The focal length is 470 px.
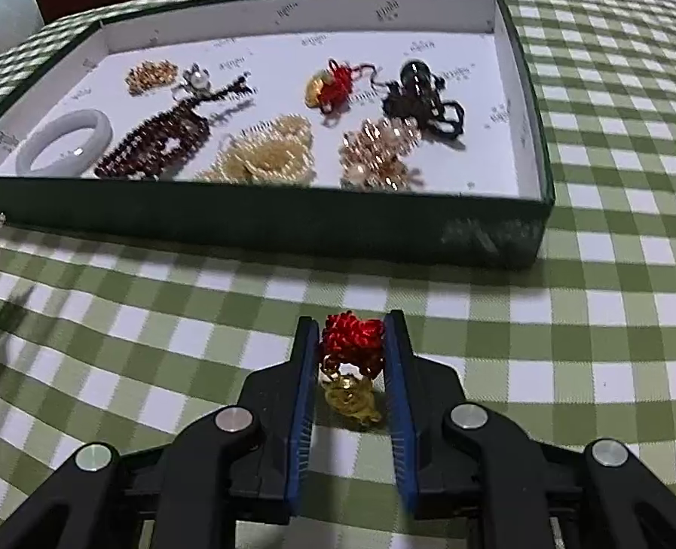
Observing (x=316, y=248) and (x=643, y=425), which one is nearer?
(x=643, y=425)

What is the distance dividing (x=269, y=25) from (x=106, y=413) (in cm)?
28.5

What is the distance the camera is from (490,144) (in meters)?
0.201

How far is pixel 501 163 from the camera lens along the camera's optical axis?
0.193 m

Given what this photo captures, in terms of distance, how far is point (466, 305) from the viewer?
154 millimetres

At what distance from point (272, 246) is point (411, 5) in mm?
211

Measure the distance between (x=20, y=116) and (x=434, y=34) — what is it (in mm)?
304

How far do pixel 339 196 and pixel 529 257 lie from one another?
7.0cm

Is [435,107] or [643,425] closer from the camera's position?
[643,425]

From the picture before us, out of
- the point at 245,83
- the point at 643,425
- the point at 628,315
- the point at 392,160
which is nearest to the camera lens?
the point at 643,425

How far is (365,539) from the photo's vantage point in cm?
11.2

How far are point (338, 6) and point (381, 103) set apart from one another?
0.390ft

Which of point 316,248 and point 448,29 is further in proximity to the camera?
point 448,29

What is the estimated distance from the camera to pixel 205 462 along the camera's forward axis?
0.224 ft

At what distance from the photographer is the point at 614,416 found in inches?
4.75

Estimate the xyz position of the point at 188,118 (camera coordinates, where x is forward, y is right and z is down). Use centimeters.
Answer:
(23.7, -8.4, -8.5)

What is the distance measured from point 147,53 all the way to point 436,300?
31.7 centimetres

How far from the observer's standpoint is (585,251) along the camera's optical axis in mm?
160

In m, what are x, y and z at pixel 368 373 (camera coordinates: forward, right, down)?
(0.119, 0.008, 0.026)

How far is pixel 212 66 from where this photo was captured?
0.287m

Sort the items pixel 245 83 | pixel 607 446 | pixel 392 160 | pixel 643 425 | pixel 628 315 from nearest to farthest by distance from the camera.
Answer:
pixel 607 446, pixel 643 425, pixel 628 315, pixel 392 160, pixel 245 83

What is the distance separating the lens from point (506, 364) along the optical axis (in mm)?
139

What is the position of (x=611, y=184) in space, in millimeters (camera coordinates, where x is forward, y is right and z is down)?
(180, 124, -38)
